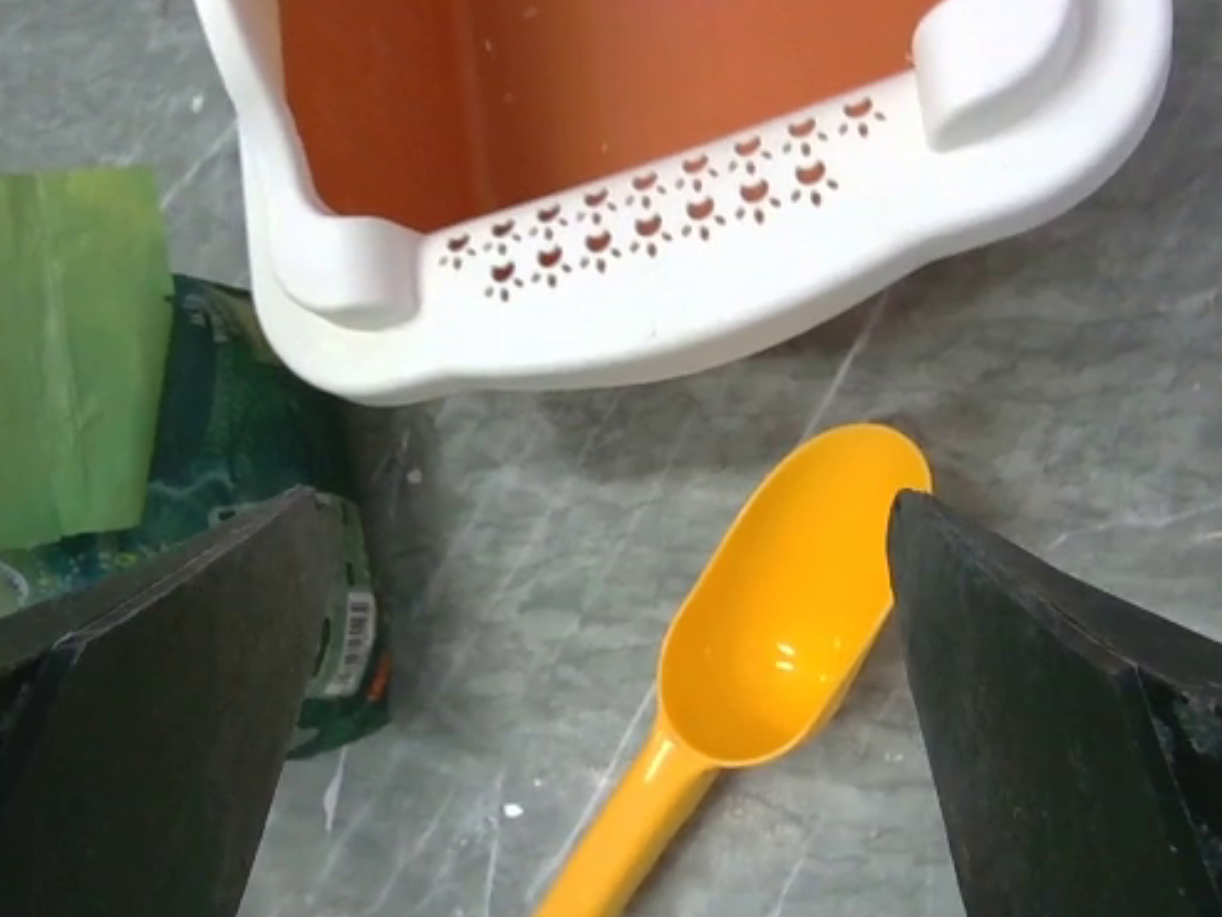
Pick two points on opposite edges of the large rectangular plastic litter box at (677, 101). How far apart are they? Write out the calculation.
Real size ≈ 26.4 cm
Opposite edges: (234, 101), (1156, 101)
Size in the image = 1156 - 234 = 922 px
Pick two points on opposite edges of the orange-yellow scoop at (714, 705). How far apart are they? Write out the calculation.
Real size ≈ 5.0 cm
Opposite edges: (660, 674), (790, 750)
Size in the image = √((790 - 660)² + (750 - 674)²) = 151 px
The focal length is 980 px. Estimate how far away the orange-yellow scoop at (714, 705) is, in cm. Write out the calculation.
Depth = focal length · real size / size in the image = 980 · 5.0 / 151 = 32.5 cm
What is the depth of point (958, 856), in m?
0.116
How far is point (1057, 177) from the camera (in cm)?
23.7
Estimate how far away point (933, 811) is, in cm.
32.1
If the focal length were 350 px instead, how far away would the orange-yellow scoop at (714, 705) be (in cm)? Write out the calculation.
Depth = focal length · real size / size in the image = 350 · 5.0 / 151 = 11.6 cm
